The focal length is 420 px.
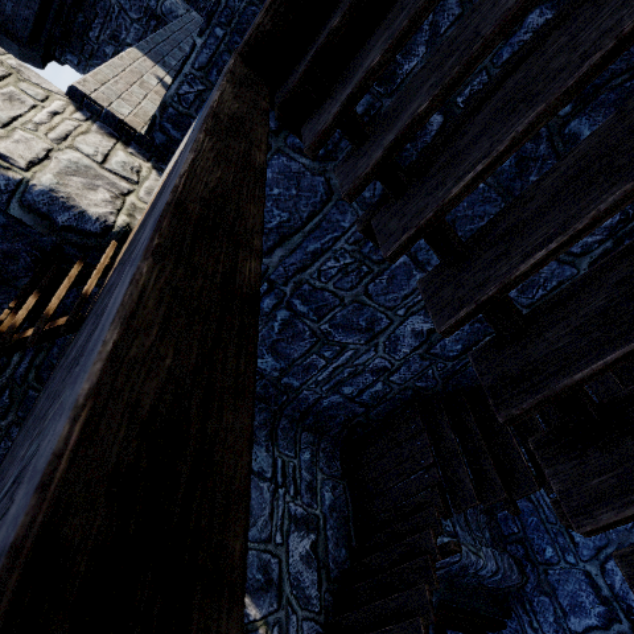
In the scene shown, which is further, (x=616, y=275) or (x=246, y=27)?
(x=246, y=27)

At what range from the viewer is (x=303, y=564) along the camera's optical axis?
5321 millimetres

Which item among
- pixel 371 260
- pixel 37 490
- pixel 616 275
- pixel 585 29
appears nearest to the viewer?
pixel 37 490

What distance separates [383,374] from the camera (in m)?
6.57

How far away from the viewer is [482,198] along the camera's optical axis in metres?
4.88

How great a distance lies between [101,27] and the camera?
1332 centimetres

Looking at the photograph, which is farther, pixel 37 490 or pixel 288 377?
pixel 288 377

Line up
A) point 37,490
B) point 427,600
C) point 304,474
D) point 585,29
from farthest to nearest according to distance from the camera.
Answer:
point 304,474 > point 427,600 > point 585,29 > point 37,490

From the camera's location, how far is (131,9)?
43.1 ft

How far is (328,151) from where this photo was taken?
4.42m

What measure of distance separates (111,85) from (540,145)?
5888 millimetres

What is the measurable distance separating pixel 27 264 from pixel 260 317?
9.43 feet

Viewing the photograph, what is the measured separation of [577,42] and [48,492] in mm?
1909

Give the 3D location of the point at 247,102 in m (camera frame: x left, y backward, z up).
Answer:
(0.30, -1.87, 0.92)

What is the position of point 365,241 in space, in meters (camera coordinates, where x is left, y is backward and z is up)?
(-0.56, -5.10, 0.88)

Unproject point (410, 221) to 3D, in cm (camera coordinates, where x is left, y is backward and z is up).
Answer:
(-37, -176, 38)

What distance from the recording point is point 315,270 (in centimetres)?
530

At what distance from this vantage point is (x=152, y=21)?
13363mm

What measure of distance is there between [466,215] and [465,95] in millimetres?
1265

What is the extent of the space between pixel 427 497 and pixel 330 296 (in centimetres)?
304

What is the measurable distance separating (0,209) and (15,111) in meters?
1.13

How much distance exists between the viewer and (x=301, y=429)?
22.8 feet

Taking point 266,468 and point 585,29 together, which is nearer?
point 585,29
